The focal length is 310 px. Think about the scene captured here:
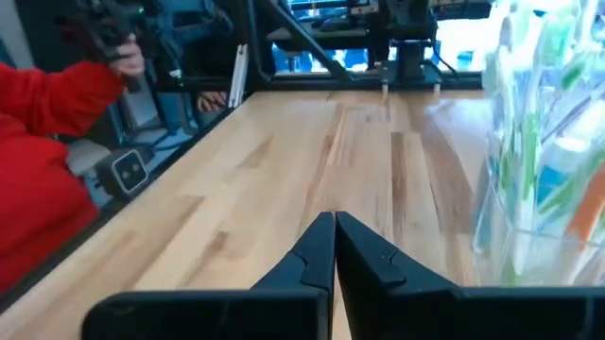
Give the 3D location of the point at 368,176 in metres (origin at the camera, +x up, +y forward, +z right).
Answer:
(-0.008, 0.382, 0.074)

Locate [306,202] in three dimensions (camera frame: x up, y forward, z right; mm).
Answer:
(-37, 343, -2)

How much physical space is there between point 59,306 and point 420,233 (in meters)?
0.316

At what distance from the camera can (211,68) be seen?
805 millimetres

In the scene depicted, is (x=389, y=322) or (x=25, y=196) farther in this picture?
(x=25, y=196)

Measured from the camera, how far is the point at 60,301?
250 millimetres

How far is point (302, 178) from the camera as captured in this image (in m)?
0.387

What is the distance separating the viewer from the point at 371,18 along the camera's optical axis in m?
0.508

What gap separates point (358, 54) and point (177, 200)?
88.4cm

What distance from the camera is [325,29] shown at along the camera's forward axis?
3.367 ft

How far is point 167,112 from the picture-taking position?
9.075 ft

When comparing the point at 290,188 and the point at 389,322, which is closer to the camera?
the point at 389,322

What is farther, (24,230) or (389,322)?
(24,230)

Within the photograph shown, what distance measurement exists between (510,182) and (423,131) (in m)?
0.276

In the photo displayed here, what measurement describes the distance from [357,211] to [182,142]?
0.322m

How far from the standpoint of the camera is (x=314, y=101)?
2.066 ft

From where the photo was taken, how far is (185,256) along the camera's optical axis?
0.285 meters

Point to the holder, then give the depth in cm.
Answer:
[544,170], 19.7 cm
